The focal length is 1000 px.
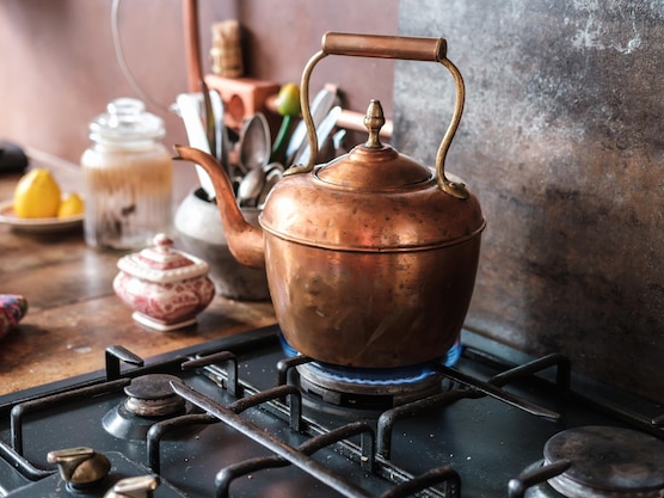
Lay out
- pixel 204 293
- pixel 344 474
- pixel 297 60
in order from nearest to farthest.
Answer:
pixel 344 474 < pixel 204 293 < pixel 297 60

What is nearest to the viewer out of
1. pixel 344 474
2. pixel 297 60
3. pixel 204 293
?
pixel 344 474

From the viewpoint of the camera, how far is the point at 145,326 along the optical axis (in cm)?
121

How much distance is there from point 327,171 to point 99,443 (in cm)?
32

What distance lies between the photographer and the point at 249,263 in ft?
3.49

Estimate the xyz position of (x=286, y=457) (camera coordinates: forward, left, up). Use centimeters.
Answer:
(78, 4, -16)

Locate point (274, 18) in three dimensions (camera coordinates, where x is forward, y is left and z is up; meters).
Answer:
(1.49, 0.09, 0.34)

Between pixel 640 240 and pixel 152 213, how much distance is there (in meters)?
0.78

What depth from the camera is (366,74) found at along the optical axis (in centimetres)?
135

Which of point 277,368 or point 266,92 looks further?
point 266,92

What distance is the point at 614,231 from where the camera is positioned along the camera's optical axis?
102 centimetres

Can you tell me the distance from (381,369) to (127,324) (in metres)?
0.38

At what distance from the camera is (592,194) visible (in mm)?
1032

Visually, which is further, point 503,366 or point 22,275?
point 22,275

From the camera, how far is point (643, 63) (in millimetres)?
957

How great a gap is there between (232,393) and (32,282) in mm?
477

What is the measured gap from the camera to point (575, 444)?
0.81 metres

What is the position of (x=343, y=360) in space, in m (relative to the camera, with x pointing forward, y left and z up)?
(0.93, -0.01, -0.10)

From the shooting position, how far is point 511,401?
0.91m

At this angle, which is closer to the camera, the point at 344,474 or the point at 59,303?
the point at 344,474

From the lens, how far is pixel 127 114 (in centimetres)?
151

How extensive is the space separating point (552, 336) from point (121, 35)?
1.06 metres

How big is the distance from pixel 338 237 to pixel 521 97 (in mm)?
327
